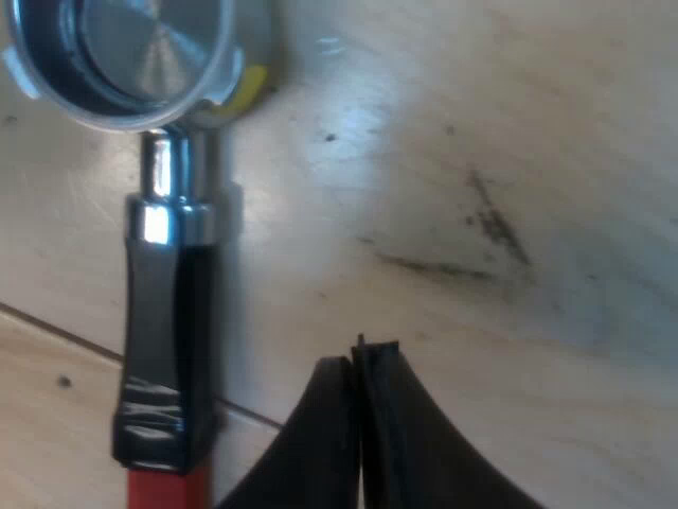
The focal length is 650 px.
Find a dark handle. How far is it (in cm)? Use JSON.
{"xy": [165, 416], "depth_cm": 19.3}
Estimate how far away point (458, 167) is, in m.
0.19
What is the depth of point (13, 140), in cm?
20.6
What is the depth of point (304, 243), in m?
0.20
